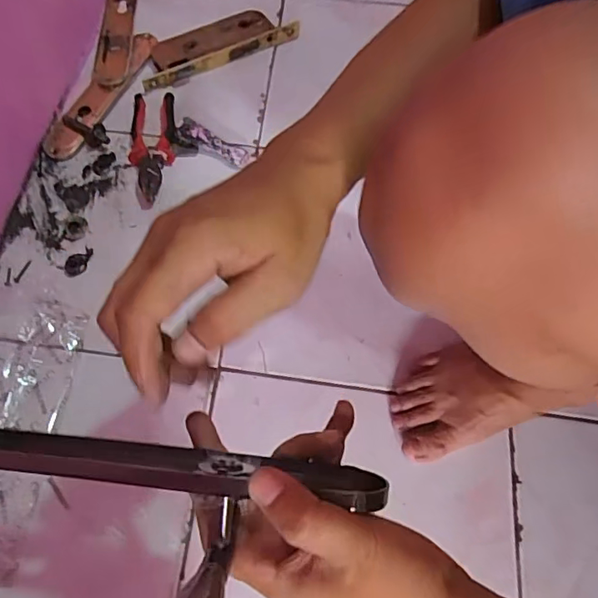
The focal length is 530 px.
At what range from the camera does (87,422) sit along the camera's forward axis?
1.699 feet

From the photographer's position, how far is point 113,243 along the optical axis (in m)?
0.607

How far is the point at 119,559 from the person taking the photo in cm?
46.2

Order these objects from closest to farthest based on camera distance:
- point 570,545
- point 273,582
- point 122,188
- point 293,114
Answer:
point 273,582, point 570,545, point 122,188, point 293,114

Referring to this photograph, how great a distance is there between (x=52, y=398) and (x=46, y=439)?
23.7cm

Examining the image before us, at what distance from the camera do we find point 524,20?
21.1cm

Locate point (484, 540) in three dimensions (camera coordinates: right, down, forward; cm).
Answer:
(16.5, 21.9, 49.7)

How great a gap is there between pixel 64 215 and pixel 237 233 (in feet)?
1.529

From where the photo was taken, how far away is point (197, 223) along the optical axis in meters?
0.230

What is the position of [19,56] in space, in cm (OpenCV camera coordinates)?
(-35.6, -30.9, 64.5)

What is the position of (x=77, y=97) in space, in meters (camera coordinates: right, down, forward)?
(-0.303, -0.274, 0.698)

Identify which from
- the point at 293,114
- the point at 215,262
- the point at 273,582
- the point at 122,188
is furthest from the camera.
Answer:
the point at 293,114

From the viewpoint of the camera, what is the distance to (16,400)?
1.622ft

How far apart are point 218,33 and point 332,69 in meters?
0.168

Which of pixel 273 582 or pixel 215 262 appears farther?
pixel 273 582

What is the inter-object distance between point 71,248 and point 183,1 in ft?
1.460

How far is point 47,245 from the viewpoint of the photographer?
0.598m

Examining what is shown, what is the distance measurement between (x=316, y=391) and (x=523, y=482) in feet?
0.703

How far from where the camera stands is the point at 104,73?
709mm

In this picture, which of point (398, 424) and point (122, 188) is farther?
point (122, 188)

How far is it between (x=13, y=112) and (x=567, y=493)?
78.4 cm

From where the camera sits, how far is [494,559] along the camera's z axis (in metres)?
0.488

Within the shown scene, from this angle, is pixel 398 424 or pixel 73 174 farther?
pixel 73 174
